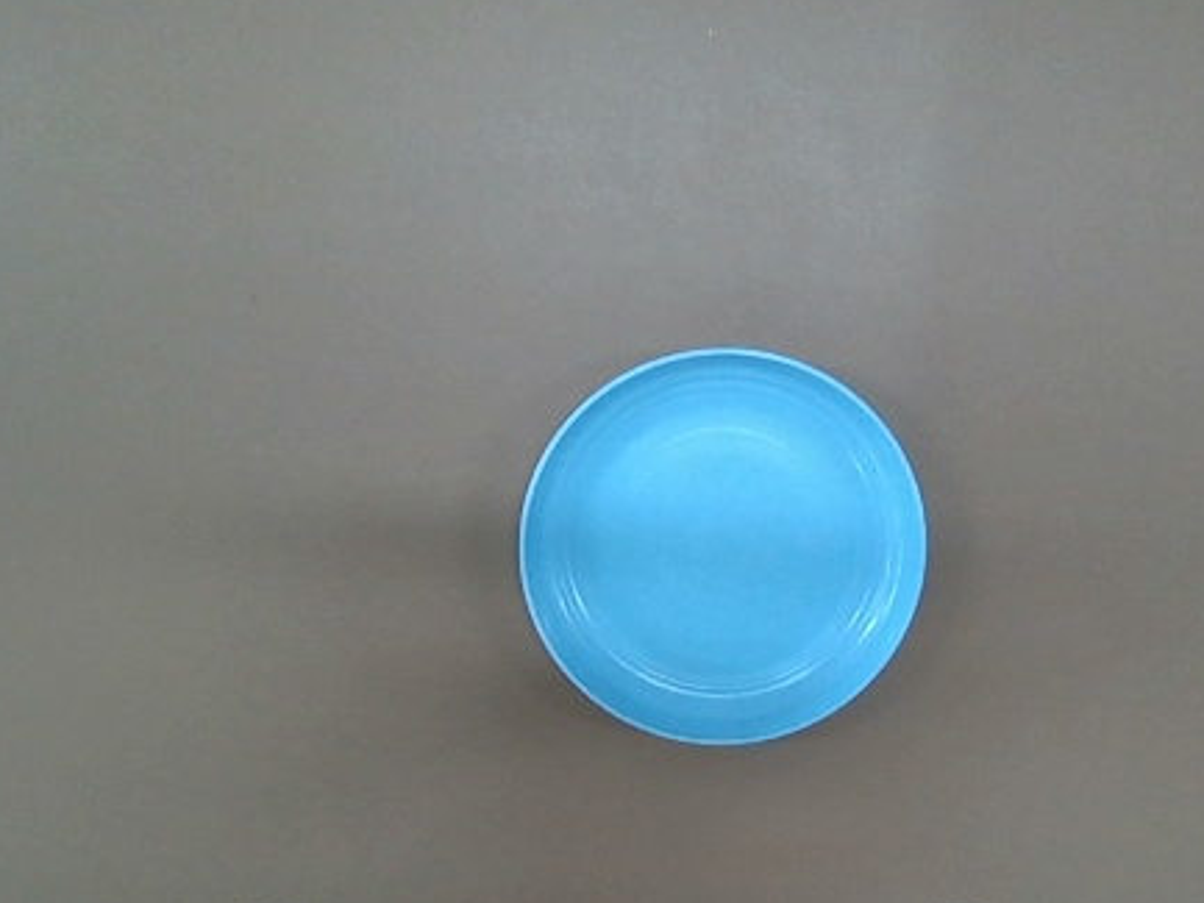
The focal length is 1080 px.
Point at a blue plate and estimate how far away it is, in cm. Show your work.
Location: (724, 515)
Edges: (521, 547), (924, 547)
Size in the image = 924 − 521 = 403 px
Actual size ≈ 19.6 cm
Depth = focal length × actual size ÷ size in the image = 1080 × 19.6 ÷ 403 = 52.5 cm
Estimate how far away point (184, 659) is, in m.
0.56
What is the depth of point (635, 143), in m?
0.51
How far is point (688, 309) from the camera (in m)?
0.53
